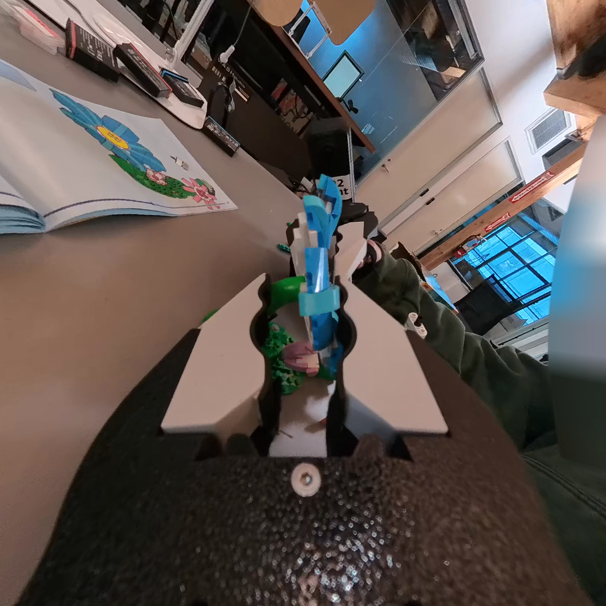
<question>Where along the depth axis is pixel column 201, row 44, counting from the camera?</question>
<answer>about 261.7 cm</answer>
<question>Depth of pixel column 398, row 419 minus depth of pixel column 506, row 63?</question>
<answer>about -311.1 cm</answer>
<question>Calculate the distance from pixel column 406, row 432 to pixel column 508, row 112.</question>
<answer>about 530.9 cm</answer>
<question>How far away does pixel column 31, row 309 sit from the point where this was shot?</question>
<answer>about 11.5 cm</answer>
